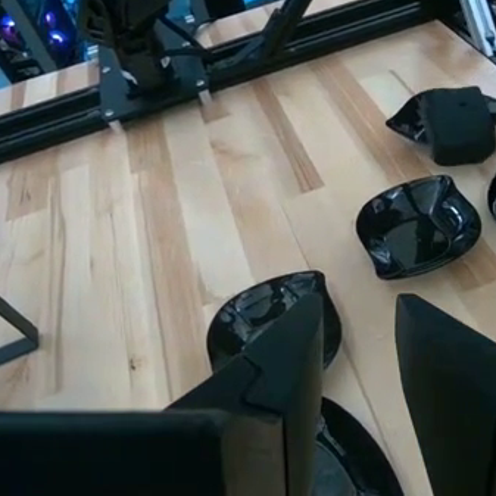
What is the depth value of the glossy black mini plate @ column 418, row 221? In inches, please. About 14 in
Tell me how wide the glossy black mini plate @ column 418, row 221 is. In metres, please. About 0.09 m
